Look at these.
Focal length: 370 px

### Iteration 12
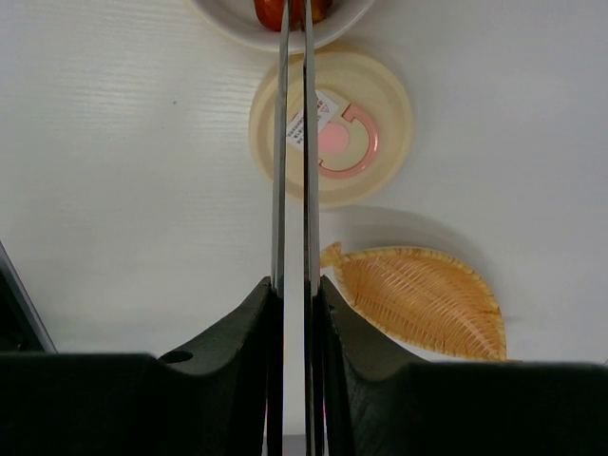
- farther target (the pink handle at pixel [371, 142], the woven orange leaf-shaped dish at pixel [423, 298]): the woven orange leaf-shaped dish
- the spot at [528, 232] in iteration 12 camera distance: 35.3 cm

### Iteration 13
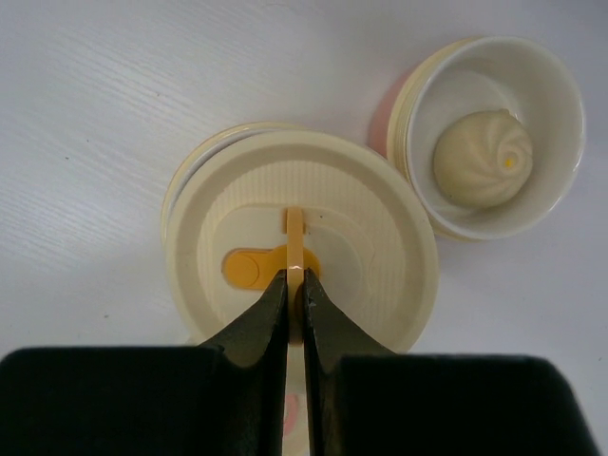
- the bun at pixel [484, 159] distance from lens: 20.7 cm
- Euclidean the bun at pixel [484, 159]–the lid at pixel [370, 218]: 10.0 cm
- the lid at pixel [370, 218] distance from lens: 15.0 cm
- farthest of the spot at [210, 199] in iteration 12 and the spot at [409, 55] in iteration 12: the spot at [210, 199] in iteration 12
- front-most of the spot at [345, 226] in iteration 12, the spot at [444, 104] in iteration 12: the spot at [444, 104] in iteration 12
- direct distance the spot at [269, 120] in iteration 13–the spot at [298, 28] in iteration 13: 5.7 cm
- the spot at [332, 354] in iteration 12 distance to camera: 8.4 cm
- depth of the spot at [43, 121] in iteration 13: 21.0 cm
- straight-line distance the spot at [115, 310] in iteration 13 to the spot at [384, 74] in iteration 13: 22.9 cm
